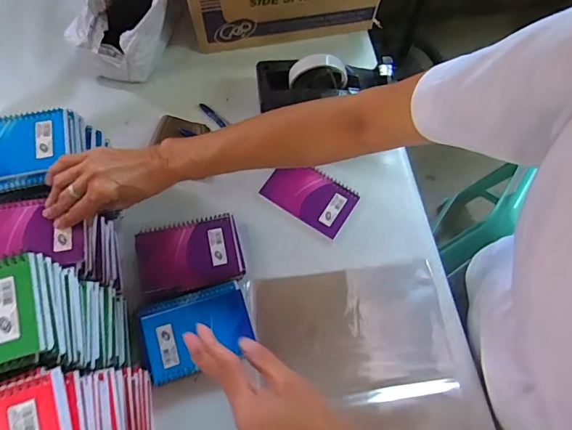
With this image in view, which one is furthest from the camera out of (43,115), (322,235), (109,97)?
(109,97)

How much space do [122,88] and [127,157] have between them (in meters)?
0.284

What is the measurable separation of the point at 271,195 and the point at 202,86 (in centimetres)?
22.2

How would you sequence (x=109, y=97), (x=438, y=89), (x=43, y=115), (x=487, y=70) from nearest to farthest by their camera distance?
(x=487, y=70) → (x=438, y=89) → (x=43, y=115) → (x=109, y=97)

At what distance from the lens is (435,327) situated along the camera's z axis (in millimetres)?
574

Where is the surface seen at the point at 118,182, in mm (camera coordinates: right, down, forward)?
(-171, -33, 432)

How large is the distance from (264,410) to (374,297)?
0.285m

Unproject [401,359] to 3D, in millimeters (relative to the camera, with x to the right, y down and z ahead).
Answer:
(155, 192, 563)

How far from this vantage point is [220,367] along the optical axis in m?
0.366

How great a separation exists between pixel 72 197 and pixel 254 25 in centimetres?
40.8

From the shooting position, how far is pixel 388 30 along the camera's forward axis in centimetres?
190.1

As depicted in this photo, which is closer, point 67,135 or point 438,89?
point 438,89

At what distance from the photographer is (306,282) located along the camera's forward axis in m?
0.589

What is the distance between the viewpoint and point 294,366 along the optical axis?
55.0 cm

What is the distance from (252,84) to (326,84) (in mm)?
155

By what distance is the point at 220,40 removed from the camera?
69.5cm

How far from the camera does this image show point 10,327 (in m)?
0.329

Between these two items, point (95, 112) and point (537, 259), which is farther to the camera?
point (95, 112)

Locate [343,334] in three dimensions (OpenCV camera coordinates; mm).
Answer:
(78, 162, 573)

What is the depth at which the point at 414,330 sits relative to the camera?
575mm

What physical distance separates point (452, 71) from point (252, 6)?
41.7cm

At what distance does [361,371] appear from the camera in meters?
0.555
